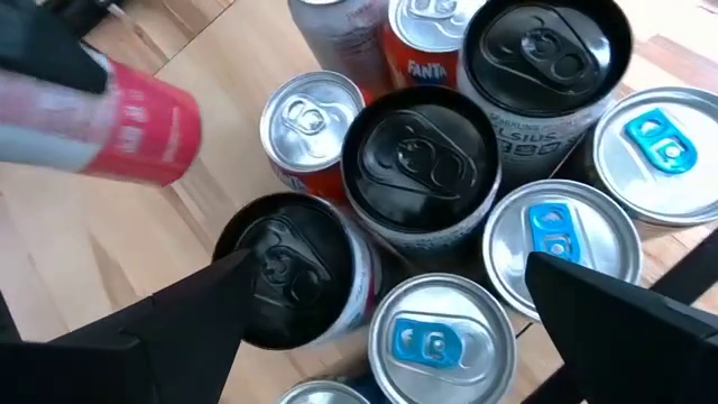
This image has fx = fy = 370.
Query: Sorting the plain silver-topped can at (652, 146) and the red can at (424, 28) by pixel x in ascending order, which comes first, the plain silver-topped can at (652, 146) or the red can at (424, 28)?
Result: the red can
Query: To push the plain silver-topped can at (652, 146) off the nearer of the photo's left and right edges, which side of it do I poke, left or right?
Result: left
